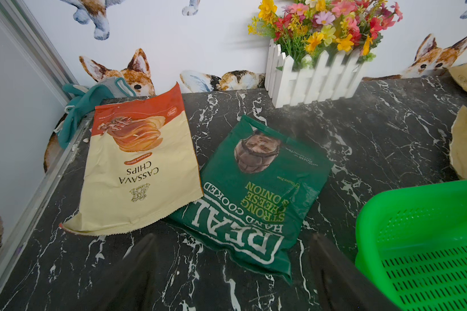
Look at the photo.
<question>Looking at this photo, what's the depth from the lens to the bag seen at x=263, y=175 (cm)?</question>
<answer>30.1 centimeters</answer>
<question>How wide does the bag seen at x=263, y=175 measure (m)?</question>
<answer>0.164 meters</answer>
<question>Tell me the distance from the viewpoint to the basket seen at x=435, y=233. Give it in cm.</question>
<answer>24.9 centimeters</answer>
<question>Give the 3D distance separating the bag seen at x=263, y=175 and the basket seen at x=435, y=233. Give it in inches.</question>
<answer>9.2 inches</answer>
